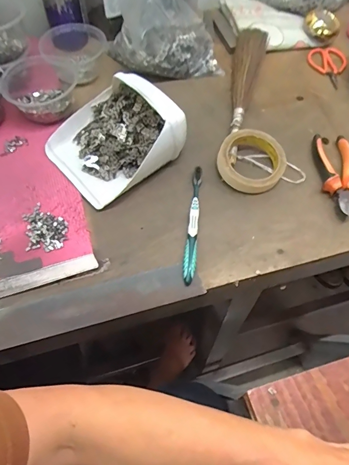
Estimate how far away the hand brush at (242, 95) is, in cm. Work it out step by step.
Edge pixels: (261, 30), (231, 164)
Real size across the line of sight ≈ 23.4 cm
Size in pixels = √((261 - 231)² + (164 - 30)²) = 137 px
Focal length ≈ 360 px
Depth = focal length · real size / size in pixels = 360 · 23.4 / 137 = 61.5 cm
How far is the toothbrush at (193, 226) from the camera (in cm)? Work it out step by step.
Edge pixels: (195, 167), (188, 286)
Real size across the line of sight ≈ 16.1 cm
Size in pixels = √((195 - 188)² + (286 - 167)²) = 119 px
Depth = focal length · real size / size in pixels = 360 · 16.1 / 119 = 48.7 cm
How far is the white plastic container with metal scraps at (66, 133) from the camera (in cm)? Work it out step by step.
Edge pixels: (73, 185), (167, 96)
Real size across the line of sight ≈ 18.9 cm
Size in pixels = √((167 - 73)² + (185 - 96)²) = 129 px
Depth = focal length · real size / size in pixels = 360 · 18.9 / 129 = 52.7 cm
